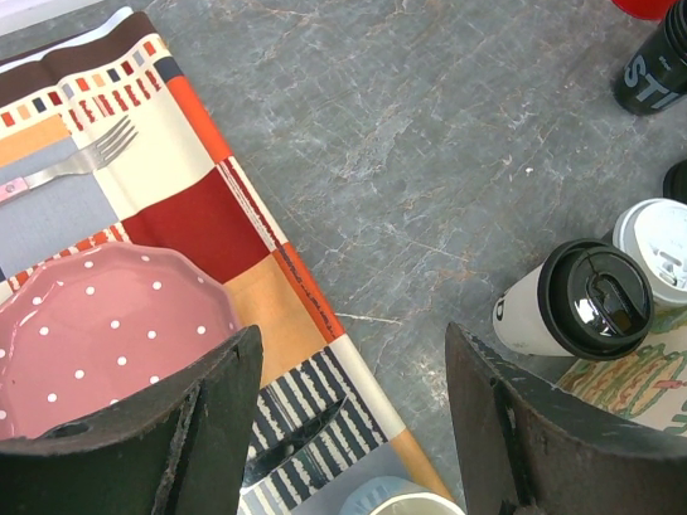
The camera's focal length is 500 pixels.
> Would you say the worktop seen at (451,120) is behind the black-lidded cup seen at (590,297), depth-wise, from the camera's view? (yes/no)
yes
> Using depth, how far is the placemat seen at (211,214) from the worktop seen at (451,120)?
10.1 inches
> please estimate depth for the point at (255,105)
18.8 inches
